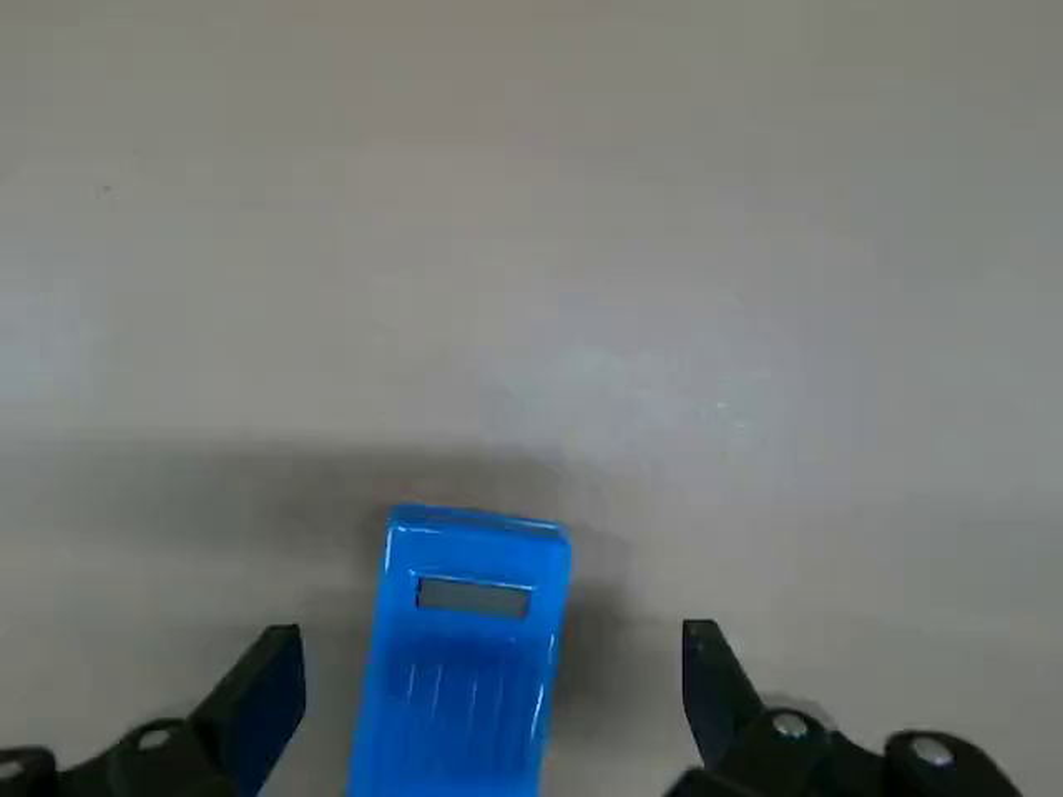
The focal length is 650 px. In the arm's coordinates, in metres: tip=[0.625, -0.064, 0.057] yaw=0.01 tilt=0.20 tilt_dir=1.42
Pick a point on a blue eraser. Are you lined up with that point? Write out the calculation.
Blue eraser: at (474, 581)
Where the gripper would land: (500, 609)
Gap right in the image ≈ -0.007 m
Gap up in the image ≈ 0.008 m
Image right, in the arm's axes = (cos(yaw), sin(yaw)) = (cos(0.01), sin(0.01)) = (1.000, 0.010)
Image up, in the arm's axes = (-sin(yaw), cos(yaw)) = (-0.010, 1.000)
Move = gap right × image right + gap up × image up = -0.007 × (1.000, 0.010) + 0.008 × (-0.010, 1.000) = (-0.007, 0.008) m
Goal = tip + move = (0.625, -0.064) + (-0.007, 0.008) = (0.618, -0.056) m
Length of the move = √((-0.007)² + 0.008²) = 0.011 m
Lined up (within 0.02 m)? 0.011 < 0.02, so yes
